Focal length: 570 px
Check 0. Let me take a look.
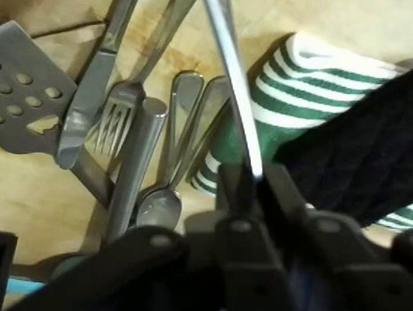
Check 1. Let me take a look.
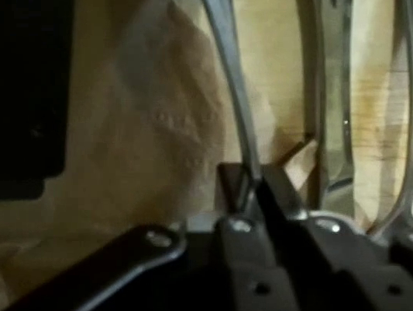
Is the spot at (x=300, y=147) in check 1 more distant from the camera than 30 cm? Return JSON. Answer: {"answer": false}
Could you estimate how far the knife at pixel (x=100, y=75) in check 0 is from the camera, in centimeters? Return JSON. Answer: {"answer_cm": 40.5}
